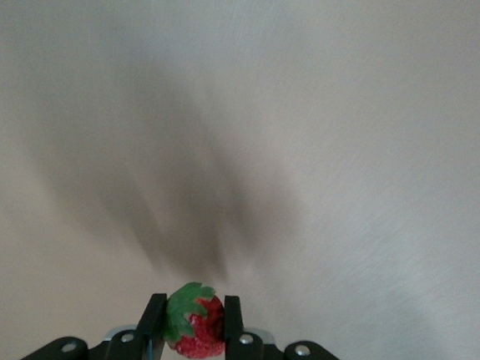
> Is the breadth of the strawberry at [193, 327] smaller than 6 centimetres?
yes
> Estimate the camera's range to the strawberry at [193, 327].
5 inches
